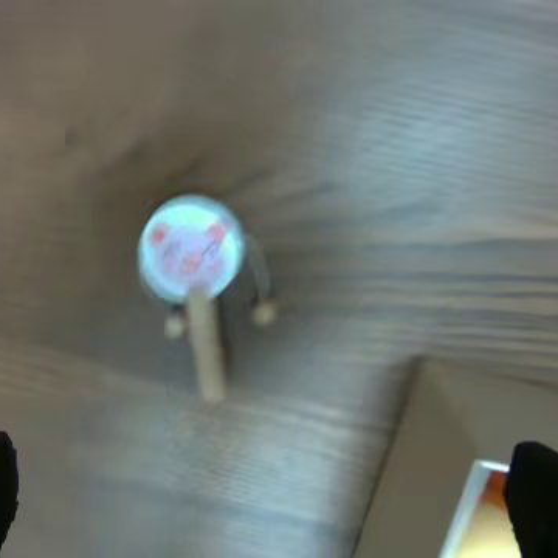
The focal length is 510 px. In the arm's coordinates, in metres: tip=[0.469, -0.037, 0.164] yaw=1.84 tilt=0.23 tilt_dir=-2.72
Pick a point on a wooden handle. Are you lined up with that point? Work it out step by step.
Wooden handle: pixel (203, 315)
Where the gripper would land: (278, 273)
Offset right in the picture ≈ -0.038 m
Offset up in the picture ≈ -0.022 m
Picture right, in the arm's axes = (cos(yaw), sin(yaw)) = (cos(1.84), sin(1.84)) = (-0.266, 0.964)
Picture up, in the arm's axes = (-sin(yaw), cos(yaw)) = (-0.964, -0.266)
Move = offset right × picture right + offset up × picture up = -0.038 × (-0.266, 0.964) + (-0.022) × (-0.964, -0.266) = (0.031, -0.031) m
Target = tip + move = (0.469, -0.037) + (0.031, -0.031) = (0.500, -0.068) m
Distance to move = √(0.031² + (-0.031)²) = 0.044 m
Lined up (within 0.02 m)? 0.044 ≥ 0.02, so no
